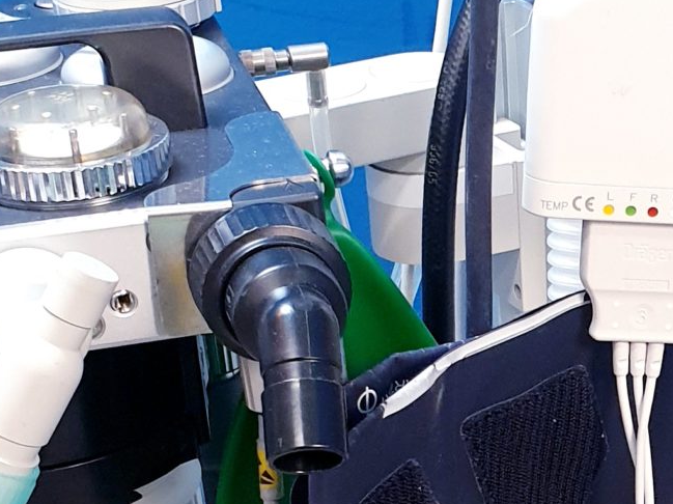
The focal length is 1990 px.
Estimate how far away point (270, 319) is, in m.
0.531
